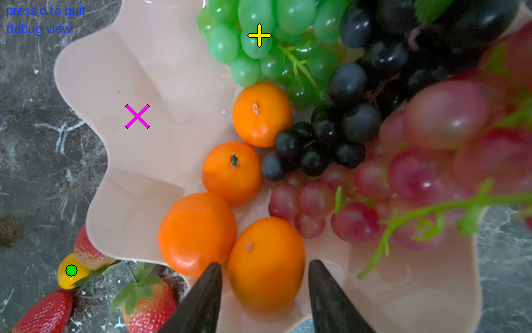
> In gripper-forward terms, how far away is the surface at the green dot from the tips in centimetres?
Approximately 5.8 centimetres
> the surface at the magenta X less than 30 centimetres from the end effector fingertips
Yes
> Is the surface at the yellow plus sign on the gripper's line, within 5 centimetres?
No
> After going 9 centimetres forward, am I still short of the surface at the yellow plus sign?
No
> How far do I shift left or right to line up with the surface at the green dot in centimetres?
18.7 centimetres left
